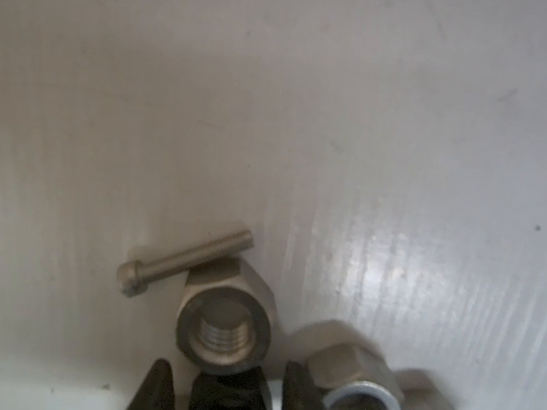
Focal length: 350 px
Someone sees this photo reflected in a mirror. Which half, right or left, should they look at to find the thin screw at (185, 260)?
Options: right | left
right
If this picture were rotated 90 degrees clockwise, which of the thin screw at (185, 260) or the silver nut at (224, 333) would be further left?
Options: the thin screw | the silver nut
the silver nut
